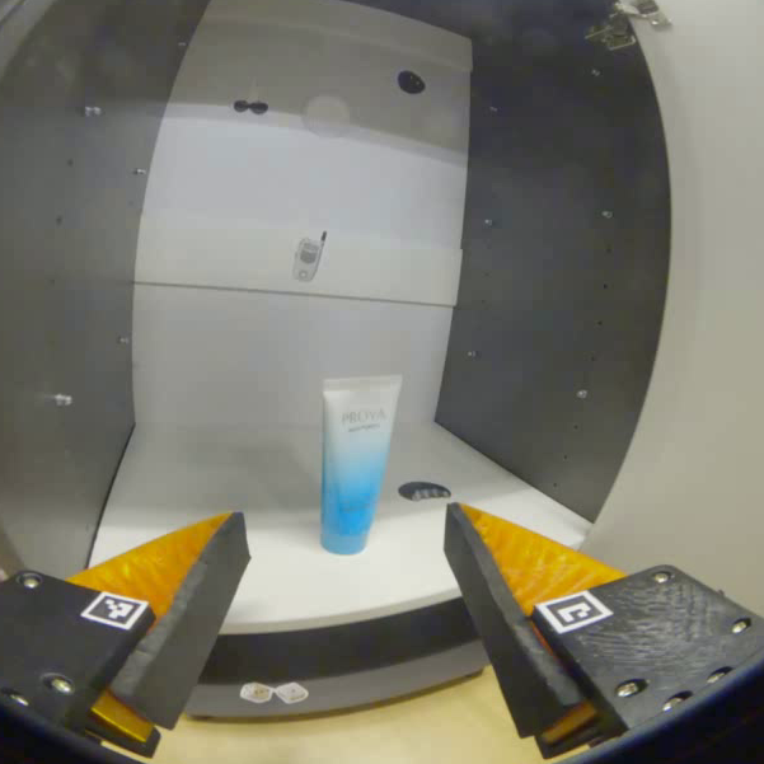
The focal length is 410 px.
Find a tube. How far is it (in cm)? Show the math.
Position in the image: (355, 463)
Endpoints: (322, 463), (386, 465)
Size in the image = √((386 - 322)² + (465 - 463)²) = 64 px
Actual size ≈ 4.0 cm
Depth = focal length · actual size / size in the image = 410 · 4.0 / 64 = 25.6 cm
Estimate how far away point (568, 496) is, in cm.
30.5
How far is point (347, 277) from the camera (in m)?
0.474
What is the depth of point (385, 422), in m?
0.244
